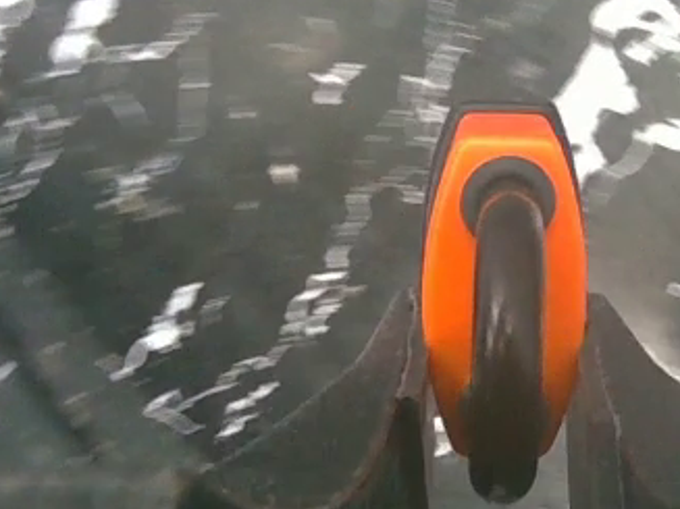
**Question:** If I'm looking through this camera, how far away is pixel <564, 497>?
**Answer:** About 26.3 cm from the camera.

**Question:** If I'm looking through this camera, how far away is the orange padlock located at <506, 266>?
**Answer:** About 10.3 cm from the camera.

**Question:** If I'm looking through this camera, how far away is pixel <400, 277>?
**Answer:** About 28.6 cm from the camera.

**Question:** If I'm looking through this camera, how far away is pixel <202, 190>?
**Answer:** About 31.9 cm from the camera.

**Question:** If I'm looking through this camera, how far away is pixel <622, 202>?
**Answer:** About 25.0 cm from the camera.

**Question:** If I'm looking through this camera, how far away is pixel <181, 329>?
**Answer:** About 32.7 cm from the camera.

